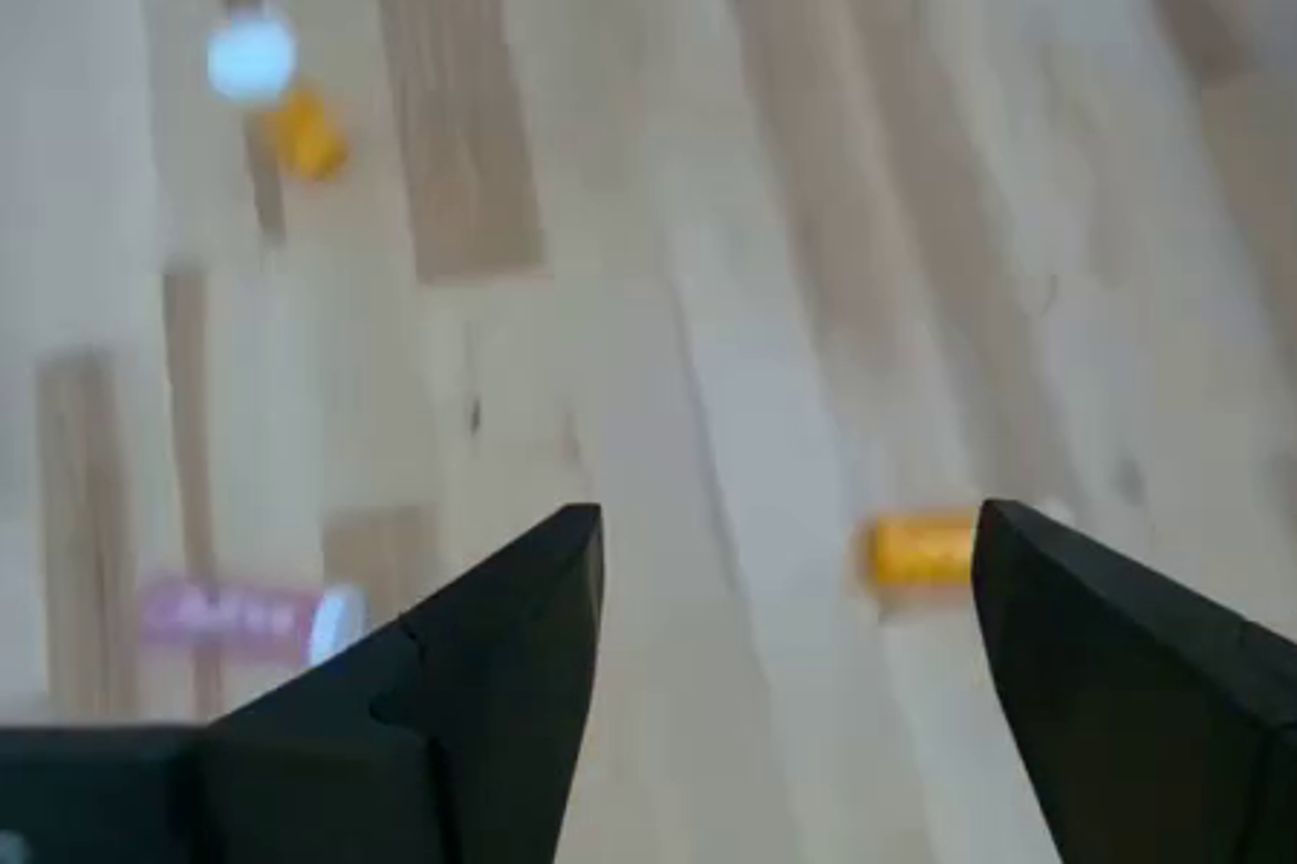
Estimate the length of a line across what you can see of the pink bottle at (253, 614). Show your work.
Real span ≈ 2.5 cm
Edge pixels: (251, 664), (255, 586)
Span in pixels = sqrt((255 - 251)^2 + (664 - 586)^2) = 78 px
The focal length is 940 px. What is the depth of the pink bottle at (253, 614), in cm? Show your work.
Depth = focal length * real span / span in pixels = 940 * 2.5 / 78 = 30.1 cm
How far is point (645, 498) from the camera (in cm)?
32.1
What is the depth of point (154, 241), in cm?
33.3
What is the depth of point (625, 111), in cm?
35.7
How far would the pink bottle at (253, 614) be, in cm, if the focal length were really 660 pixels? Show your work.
Depth = focal length * real span / span in pixels = 660 * 2.5 / 78 = 21.2 cm
